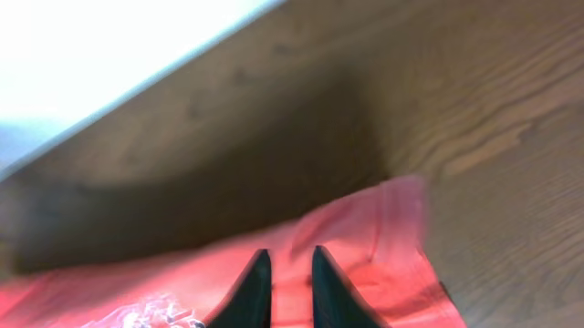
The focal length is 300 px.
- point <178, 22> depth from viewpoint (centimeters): 39.3
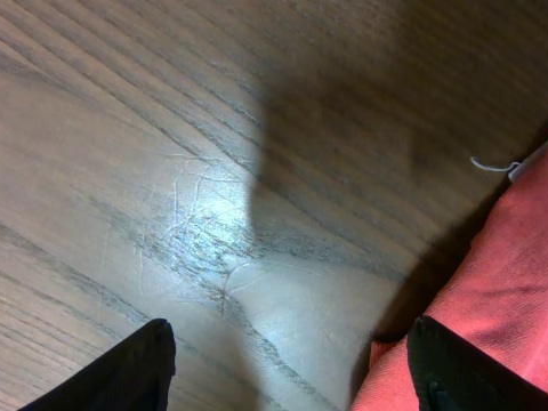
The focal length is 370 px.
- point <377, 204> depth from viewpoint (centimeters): 13.7
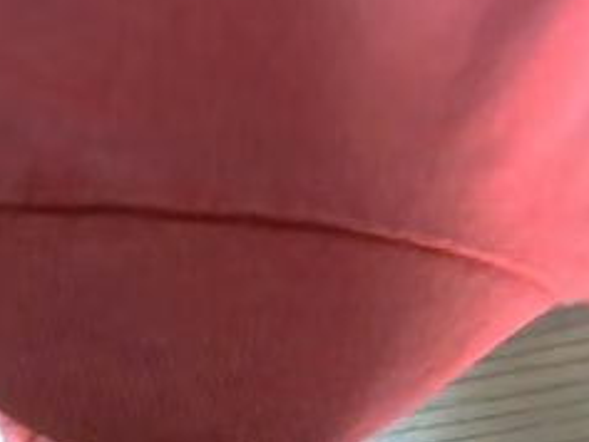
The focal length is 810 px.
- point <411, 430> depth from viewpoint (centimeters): 24.0
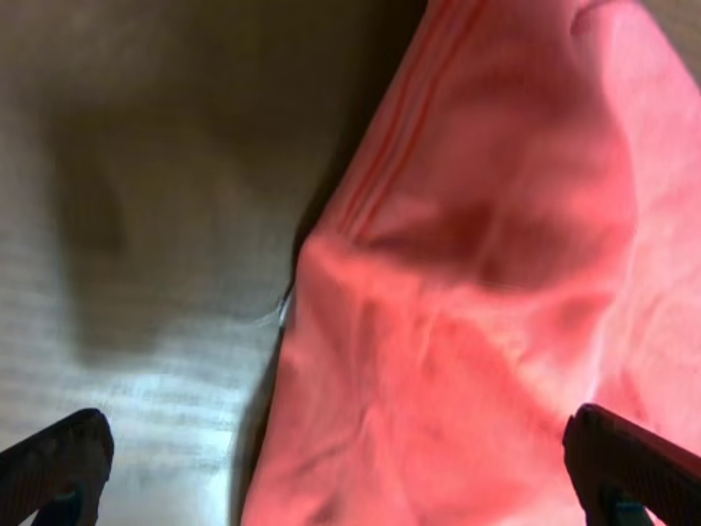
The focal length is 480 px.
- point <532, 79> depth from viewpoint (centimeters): 13.4
